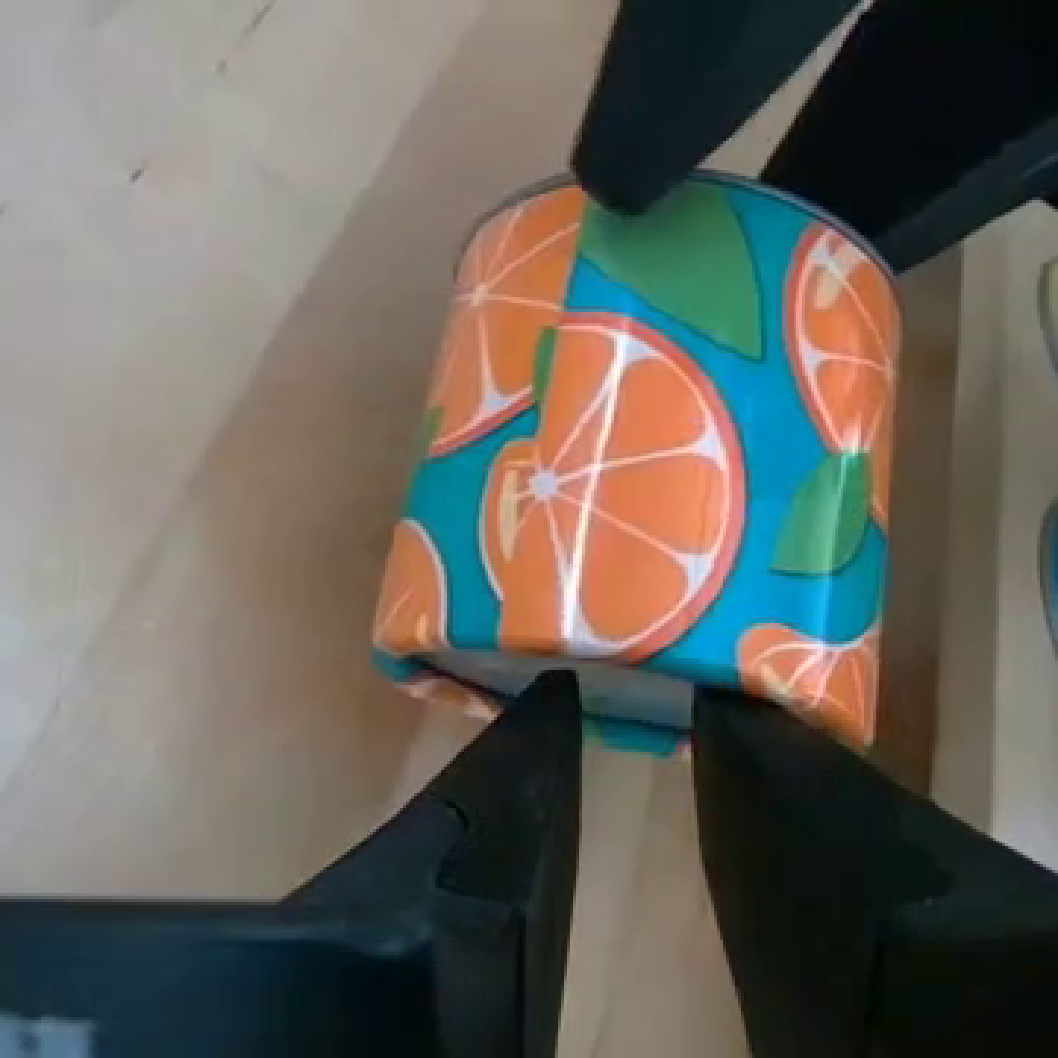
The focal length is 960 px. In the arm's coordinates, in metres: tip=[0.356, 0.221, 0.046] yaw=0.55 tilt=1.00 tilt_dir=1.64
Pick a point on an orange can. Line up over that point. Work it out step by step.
Orange can: pixel (650, 474)
Going straight down, the gripper lands at: (631, 704)
Gap right in the picture ~ -0.014 m
Gap up in the picture ~ 0.016 m
Picture right, in the arm's axes = (cos(yaw), sin(yaw)) = (cos(0.55), sin(0.55)) = (0.853, 0.523)
Picture up, in the arm's axes = (-sin(yaw), cos(yaw)) = (-0.523, 0.853)
Move = gap right * picture right + gap up * picture up = -0.014 * (0.853, 0.523) + 0.016 * (-0.523, 0.853) = (-0.020, 0.006) m
Target = tip + move = (0.356, 0.221) + (-0.020, 0.006) = (0.336, 0.227) m
Distance to move = sqrt((-0.020)**2 + 0.006**2) = 0.021 m
Lined up before moving (within 0.02 m)? 0.021 >= 0.02, so no
